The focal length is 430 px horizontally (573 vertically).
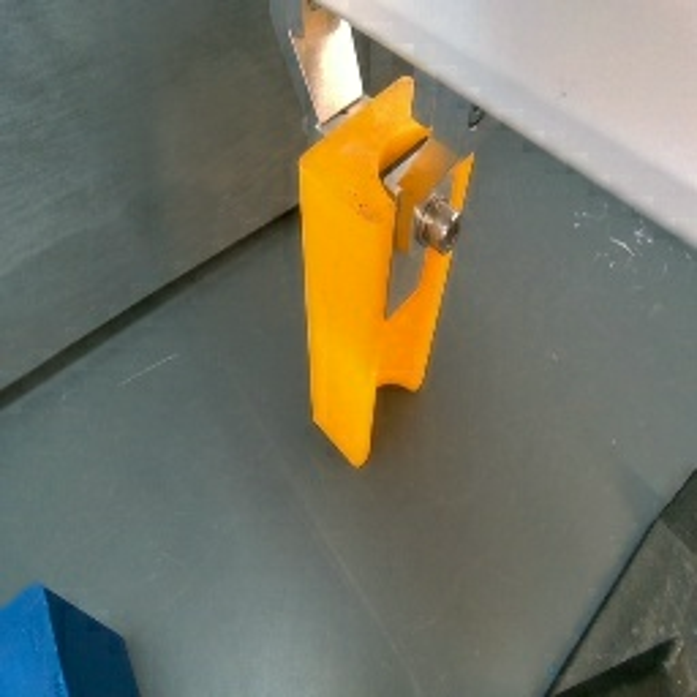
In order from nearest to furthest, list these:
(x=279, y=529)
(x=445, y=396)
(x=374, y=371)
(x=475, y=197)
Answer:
(x=374, y=371), (x=279, y=529), (x=445, y=396), (x=475, y=197)

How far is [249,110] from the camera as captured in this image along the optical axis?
238 millimetres

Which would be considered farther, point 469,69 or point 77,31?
point 77,31

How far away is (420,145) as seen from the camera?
11.9 cm

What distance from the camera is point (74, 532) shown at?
172 millimetres

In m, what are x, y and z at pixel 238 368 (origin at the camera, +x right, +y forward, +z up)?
(-0.050, 0.208, -0.006)

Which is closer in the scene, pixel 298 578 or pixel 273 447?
pixel 298 578

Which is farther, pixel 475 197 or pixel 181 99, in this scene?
pixel 475 197

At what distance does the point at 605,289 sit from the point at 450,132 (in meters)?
0.16

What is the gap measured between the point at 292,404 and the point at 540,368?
118 mm

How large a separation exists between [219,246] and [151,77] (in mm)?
71

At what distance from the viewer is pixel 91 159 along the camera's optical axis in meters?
0.21

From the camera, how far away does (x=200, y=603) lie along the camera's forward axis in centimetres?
15.8

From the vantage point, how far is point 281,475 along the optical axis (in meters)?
0.18

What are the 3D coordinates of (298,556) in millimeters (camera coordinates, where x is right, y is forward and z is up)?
(-16, 165, -60)

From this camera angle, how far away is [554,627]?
0.15m

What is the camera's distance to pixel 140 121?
0.704 feet

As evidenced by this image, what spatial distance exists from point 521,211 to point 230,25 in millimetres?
186

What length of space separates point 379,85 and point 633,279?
0.563ft

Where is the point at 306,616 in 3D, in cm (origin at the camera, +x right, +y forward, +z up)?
(-1.2, 15.4, -7.2)

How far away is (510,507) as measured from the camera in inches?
6.74

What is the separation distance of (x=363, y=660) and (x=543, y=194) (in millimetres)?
228

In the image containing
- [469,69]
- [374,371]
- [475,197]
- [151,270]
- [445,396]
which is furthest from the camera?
[475,197]
